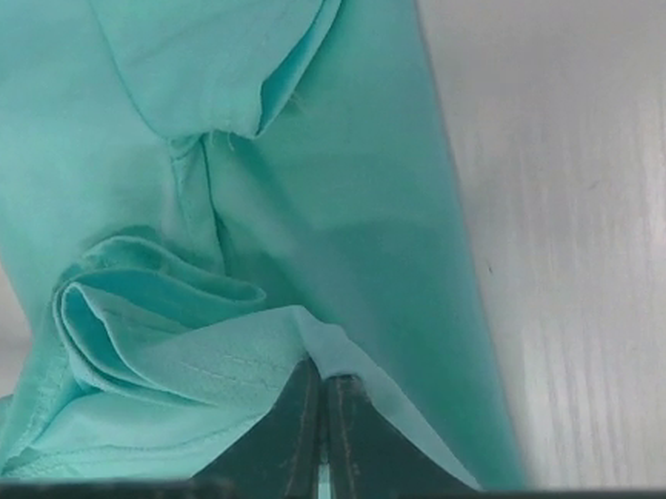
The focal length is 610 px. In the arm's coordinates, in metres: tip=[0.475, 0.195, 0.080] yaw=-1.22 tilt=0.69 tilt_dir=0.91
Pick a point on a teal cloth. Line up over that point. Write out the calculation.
Teal cloth: pixel (222, 154)
Where the gripper would land: (412, 277)
Error right in the picture ≈ -0.069 m
Error up in the picture ≈ 0.041 m
Picture right, in the arm's axes = (cos(yaw), sin(yaw)) = (cos(-1.22), sin(-1.22)) = (0.344, -0.939)
Picture up, in the arm's axes = (-sin(yaw), cos(yaw)) = (0.939, 0.344)
Move = error right × picture right + error up × picture up = -0.069 × (0.344, -0.939) + 0.041 × (0.939, 0.344) = (0.015, 0.079) m
Goal = tip + move = (0.475, 0.195) + (0.015, 0.079) = (0.490, 0.274) m
Distance to move = √(0.015² + 0.079²) = 0.080 m
Lined up before moving (within 0.02 m)? 0.080 ≥ 0.02, so no
